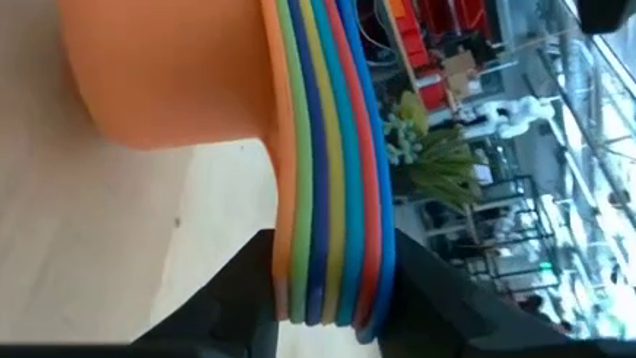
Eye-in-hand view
**Question:** Need the closer of the point at (x=245, y=301) and the point at (x=133, y=328) to the camera.
**Answer:** The point at (x=245, y=301)

**Question:** Depth estimate for the point at (x=248, y=29), please.
**Answer:** 4.3 inches

**Question:** Taking depth into account, what's the distance between the point at (x=133, y=328) and the point at (x=44, y=116)?
**Answer:** 2.4 inches

